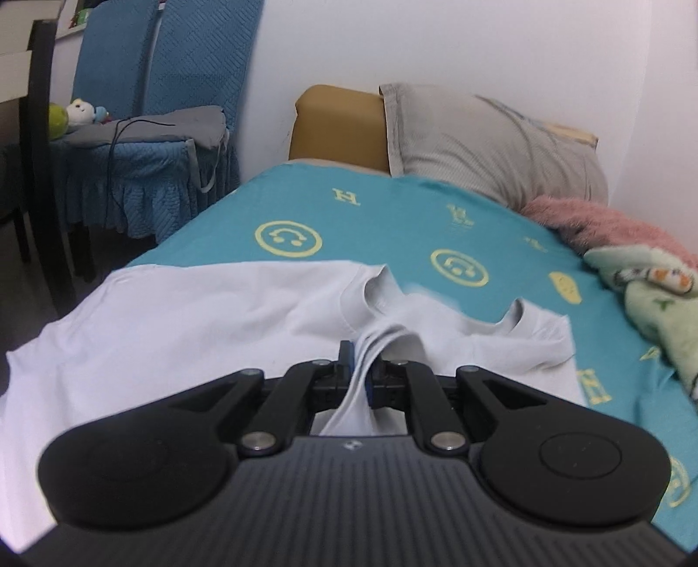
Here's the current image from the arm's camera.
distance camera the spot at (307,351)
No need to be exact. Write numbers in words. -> twenty centimetres
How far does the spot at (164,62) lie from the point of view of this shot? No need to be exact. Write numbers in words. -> seventy-five centimetres
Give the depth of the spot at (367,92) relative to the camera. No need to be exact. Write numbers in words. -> eighty-two centimetres
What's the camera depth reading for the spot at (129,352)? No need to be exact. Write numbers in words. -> sixteen centimetres
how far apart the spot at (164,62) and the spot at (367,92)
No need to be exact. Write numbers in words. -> sixty-eight centimetres
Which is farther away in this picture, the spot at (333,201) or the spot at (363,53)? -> the spot at (363,53)
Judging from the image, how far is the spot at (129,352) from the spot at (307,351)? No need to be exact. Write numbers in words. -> twelve centimetres
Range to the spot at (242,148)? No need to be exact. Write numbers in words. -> ninety-five centimetres
